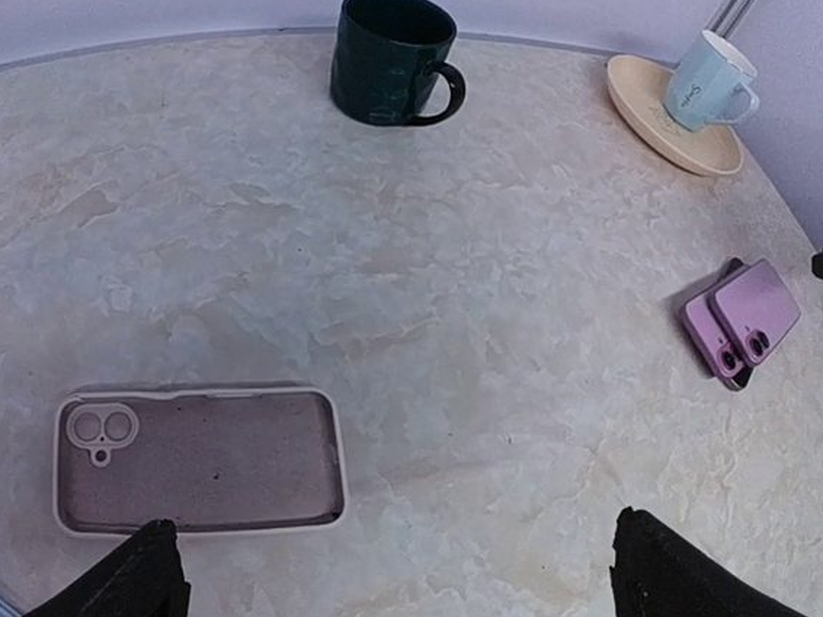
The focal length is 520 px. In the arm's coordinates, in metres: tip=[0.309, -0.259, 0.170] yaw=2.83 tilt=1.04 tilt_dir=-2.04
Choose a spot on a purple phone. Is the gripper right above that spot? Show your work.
Purple phone: pixel (753, 306)
Going straight down, the gripper lands at: (313, 570)
Offset right in the image ≈ 0.359 m
Offset up in the image ≈ 0.177 m
Image right, in the arm's axes = (cos(yaw), sin(yaw)) = (cos(2.83), sin(2.83)) = (-0.952, 0.307)
Image up, in the arm's axes = (-sin(yaw), cos(yaw)) = (-0.307, -0.952)
Move = offset right * image right + offset up * image up = 0.359 * (-0.952, 0.307) + 0.177 * (-0.307, -0.952) = (-0.396, -0.058) m
Goal = tip + move = (0.309, -0.259) + (-0.396, -0.058) = (-0.087, -0.317) m
Length of the move = sqrt((-0.396)^2 + (-0.058)^2) = 0.400 m
Lined up (within 0.02 m)? 0.400 >= 0.02, so no
